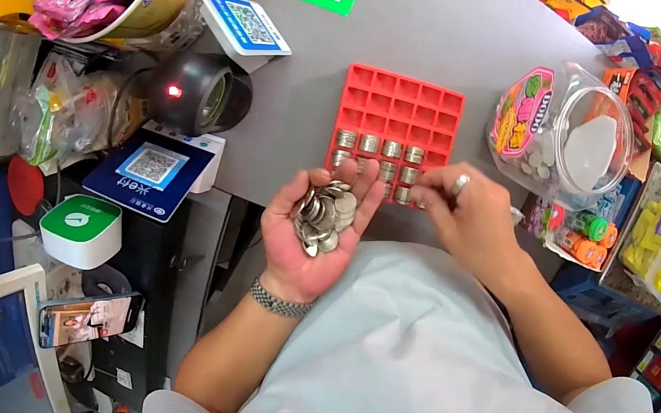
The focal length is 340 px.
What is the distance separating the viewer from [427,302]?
0.324 meters

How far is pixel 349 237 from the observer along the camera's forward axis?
1.140ft

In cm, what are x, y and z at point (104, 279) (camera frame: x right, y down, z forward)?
(-31.3, 9.7, 38.9)

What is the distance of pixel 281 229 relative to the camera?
1.096 feet

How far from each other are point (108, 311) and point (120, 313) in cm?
2.1

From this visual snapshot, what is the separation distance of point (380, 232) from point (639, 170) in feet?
1.373

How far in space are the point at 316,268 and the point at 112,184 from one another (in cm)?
25.2

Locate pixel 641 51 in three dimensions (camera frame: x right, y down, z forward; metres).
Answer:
(0.546, -0.288, 0.375)

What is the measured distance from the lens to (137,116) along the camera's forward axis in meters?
0.415

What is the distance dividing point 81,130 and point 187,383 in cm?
30.7

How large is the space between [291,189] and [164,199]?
0.144 meters

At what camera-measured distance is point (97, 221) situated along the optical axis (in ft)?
1.074

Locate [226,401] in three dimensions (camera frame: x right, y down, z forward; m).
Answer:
(-0.129, 0.226, 0.345)

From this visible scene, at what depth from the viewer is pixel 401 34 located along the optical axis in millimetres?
419

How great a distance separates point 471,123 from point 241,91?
321 millimetres

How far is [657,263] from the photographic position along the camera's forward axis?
31.2 centimetres

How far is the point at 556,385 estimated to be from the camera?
1.061 ft

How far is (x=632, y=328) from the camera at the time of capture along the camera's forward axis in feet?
2.237
